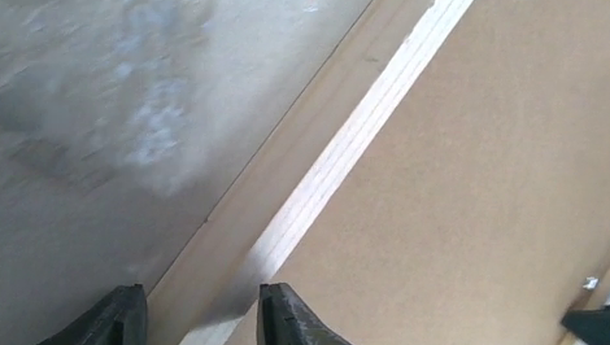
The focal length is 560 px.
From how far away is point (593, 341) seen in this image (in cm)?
37.9

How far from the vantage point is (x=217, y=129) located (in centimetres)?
14.9

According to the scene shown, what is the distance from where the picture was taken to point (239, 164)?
158mm

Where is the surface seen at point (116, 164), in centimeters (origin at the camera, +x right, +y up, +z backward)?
(-4.6, 0.2, -13.0)

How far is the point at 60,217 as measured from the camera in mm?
124

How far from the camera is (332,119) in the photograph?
0.529 feet

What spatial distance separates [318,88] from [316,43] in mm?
13

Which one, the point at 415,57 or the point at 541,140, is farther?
the point at 541,140

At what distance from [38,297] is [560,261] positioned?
321 mm

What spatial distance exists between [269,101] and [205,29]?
3.0 cm

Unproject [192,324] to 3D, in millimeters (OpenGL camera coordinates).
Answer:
(-30, -40, -144)

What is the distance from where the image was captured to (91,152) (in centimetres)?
12.4

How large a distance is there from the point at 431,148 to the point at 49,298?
14.8 cm

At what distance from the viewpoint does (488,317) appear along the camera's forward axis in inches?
12.29

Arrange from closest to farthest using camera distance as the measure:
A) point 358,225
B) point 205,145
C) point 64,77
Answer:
point 64,77 → point 205,145 → point 358,225

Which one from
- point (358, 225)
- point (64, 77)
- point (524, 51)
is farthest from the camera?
point (524, 51)

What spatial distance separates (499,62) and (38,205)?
18.5 centimetres

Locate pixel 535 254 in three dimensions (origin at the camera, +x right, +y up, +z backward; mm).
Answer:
(128, -47, -329)

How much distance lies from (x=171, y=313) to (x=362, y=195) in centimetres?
8.2

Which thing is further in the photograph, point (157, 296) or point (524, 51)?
point (524, 51)

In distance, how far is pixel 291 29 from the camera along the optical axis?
0.156 meters

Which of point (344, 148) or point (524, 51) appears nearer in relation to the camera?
point (344, 148)

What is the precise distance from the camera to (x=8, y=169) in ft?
0.368
